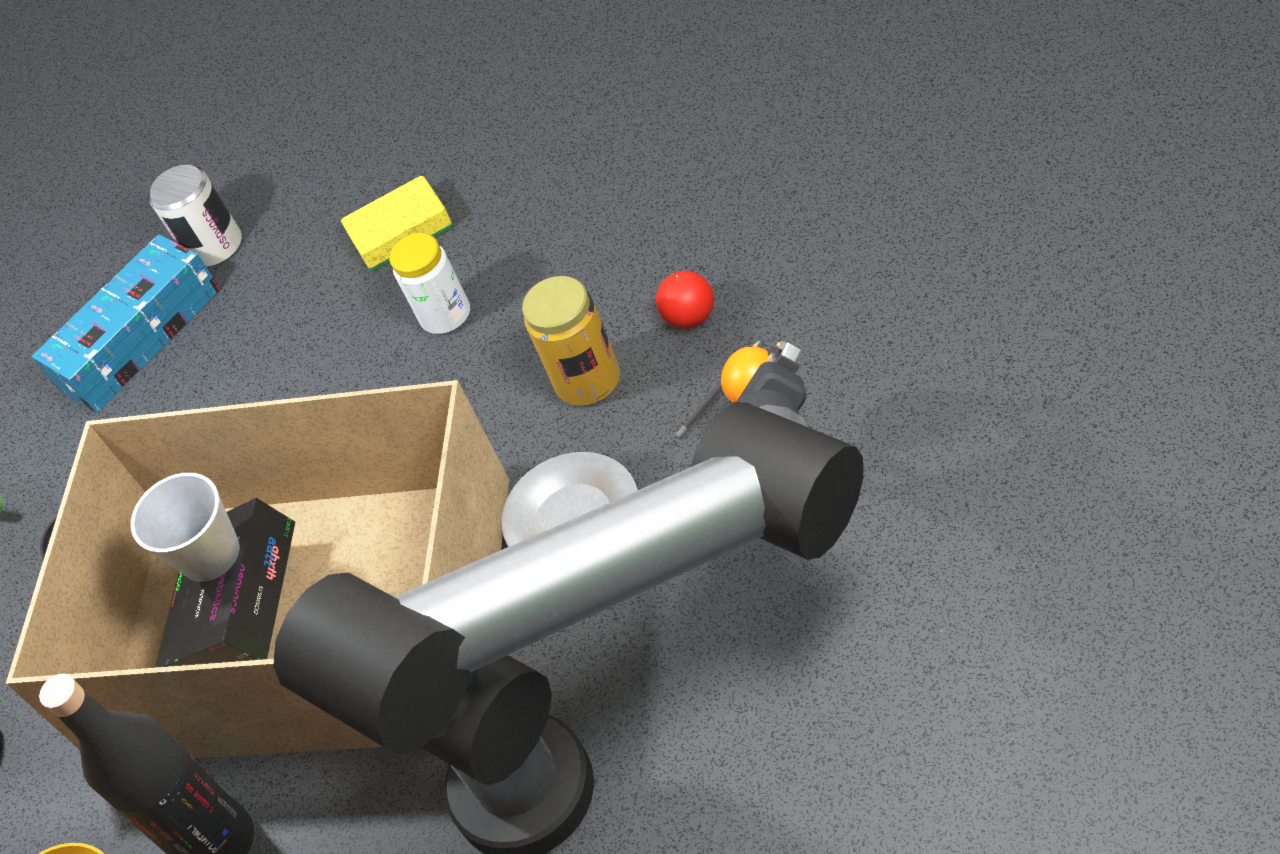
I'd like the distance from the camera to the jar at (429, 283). Roughly 1.86 meters.
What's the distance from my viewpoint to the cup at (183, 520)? 1.70 meters.
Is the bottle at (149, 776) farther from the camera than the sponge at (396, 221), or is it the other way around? The sponge lies farther out.
